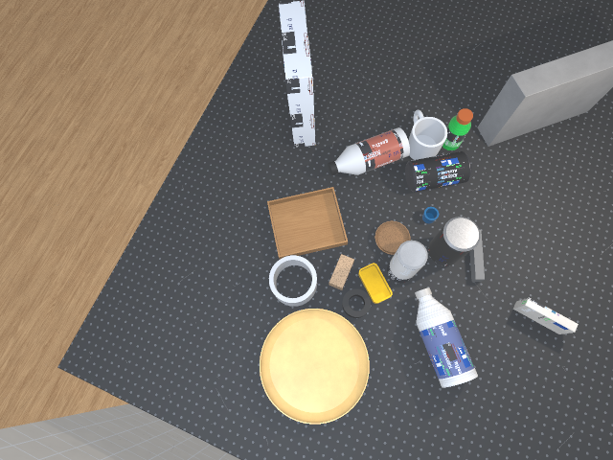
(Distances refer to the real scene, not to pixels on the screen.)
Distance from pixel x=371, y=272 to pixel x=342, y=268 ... 6 cm
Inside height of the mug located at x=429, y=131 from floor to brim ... 6 cm
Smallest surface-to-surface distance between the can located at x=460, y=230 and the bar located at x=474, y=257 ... 2 cm
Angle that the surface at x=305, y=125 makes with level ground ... 90°
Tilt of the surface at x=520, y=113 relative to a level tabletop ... 90°
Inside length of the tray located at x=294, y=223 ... 14 cm
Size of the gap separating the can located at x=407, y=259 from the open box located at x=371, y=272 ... 1 cm
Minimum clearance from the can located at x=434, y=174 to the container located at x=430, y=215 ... 4 cm
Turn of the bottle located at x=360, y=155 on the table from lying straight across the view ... 21°
